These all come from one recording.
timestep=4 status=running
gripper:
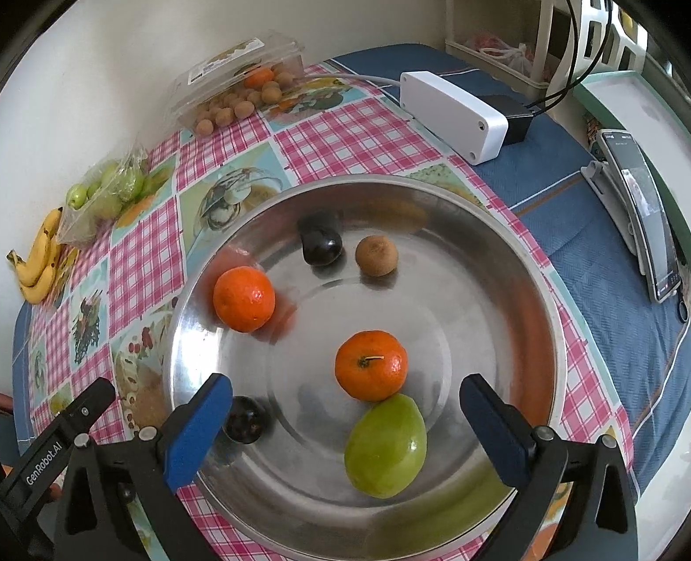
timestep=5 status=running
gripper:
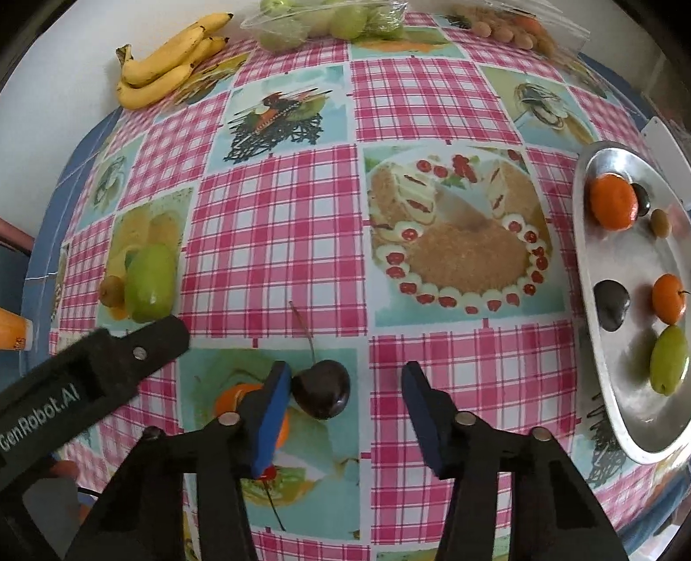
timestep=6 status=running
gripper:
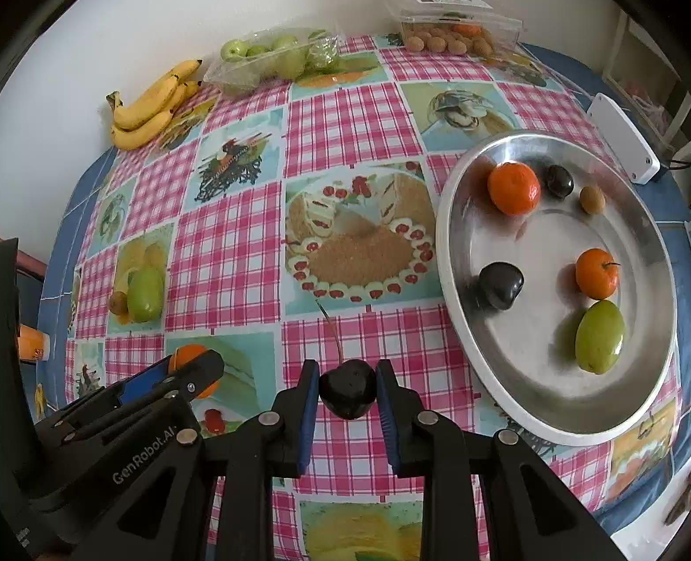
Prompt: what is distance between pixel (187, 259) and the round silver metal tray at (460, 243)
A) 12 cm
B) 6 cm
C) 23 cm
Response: C)

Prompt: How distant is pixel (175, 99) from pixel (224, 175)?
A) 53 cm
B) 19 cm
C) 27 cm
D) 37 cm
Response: C)

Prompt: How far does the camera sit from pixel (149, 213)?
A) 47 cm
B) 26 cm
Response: B)

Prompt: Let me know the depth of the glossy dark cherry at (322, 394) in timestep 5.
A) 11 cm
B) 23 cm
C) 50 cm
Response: A)

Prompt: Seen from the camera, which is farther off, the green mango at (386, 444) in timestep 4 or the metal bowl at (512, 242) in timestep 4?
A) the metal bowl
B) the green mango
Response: A)

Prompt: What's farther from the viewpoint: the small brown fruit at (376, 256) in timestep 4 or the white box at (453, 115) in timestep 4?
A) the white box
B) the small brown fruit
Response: A)

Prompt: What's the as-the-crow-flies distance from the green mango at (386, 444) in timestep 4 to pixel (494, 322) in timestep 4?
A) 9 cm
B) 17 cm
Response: A)

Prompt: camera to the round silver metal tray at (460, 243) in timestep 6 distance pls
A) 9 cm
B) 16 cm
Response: B)

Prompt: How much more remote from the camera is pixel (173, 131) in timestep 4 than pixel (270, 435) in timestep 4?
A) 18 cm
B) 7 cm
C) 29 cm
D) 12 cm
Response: A)

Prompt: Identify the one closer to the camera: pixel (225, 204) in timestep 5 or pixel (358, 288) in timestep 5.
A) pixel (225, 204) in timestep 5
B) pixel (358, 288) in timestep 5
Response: B)

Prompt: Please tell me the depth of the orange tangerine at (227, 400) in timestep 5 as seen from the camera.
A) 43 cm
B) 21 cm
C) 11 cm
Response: C)

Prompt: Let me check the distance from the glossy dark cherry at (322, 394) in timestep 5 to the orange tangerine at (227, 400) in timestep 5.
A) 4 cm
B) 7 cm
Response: A)

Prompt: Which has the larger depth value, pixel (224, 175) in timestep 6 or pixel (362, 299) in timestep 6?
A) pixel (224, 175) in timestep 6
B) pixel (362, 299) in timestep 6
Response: A)

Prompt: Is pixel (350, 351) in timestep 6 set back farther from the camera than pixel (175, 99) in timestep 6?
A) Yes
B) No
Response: B)

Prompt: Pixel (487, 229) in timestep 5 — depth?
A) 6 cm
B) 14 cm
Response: B)

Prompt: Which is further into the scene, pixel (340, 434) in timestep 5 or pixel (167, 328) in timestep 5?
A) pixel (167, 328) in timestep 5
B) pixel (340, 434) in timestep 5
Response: B)

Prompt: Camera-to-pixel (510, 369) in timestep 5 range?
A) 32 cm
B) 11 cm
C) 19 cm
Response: B)

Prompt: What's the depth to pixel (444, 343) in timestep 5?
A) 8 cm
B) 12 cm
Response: B)

